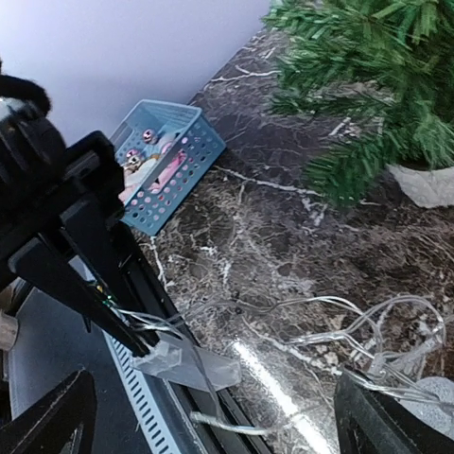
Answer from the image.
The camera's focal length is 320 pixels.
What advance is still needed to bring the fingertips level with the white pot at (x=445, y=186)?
0.151 metres.

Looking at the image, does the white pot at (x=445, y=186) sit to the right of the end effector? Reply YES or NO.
YES.

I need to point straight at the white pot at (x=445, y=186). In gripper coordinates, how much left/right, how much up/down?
Right 0.189 metres / up 0.023 metres.

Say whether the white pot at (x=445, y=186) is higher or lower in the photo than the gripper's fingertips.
Higher.

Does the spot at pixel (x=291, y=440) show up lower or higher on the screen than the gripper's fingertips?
Lower.

